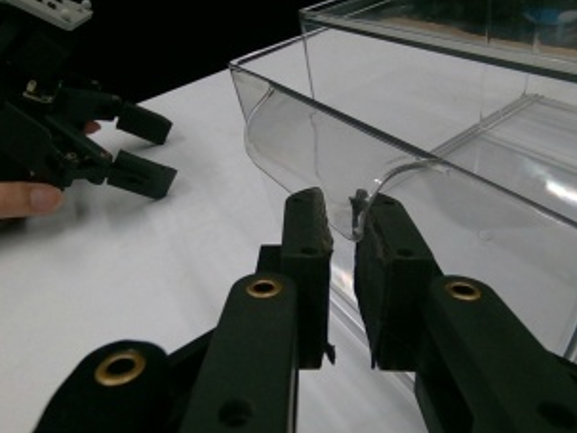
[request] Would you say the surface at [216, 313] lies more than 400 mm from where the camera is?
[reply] no
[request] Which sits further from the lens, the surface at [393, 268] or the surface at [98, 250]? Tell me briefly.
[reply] The surface at [98, 250] is deeper.
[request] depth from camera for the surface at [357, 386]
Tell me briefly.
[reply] That's 164 mm.
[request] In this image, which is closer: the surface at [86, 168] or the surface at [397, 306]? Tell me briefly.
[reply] The surface at [397, 306] is nearer the lens.
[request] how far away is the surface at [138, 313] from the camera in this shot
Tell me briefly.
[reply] Roughly 217 mm from the viewpoint.
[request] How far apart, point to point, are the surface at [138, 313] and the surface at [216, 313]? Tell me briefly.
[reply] Looks like 43 mm.
